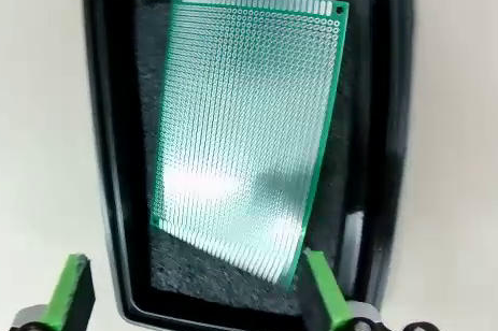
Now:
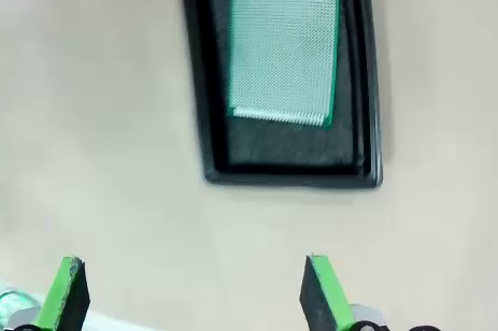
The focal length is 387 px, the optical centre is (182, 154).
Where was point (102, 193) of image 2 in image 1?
[9, 282]
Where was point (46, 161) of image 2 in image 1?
out of view
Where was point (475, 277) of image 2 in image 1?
out of view
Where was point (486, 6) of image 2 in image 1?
out of view
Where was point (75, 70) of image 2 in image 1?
out of view
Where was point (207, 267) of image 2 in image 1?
out of view
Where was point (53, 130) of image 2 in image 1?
out of view
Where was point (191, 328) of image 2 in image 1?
out of view
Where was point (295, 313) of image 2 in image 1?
out of view
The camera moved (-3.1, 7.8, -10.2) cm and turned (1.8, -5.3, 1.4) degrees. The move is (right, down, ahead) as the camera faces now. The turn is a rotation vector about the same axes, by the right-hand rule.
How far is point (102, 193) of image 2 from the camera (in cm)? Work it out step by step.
Same point in image 1: (9, 282)
Lens distortion: too large to triangulate
Estimated depth ≈ 40.2 cm
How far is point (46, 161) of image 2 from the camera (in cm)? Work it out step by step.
Same point in image 1: out of view, so can't triangulate
Estimated depth ≈ 42.8 cm
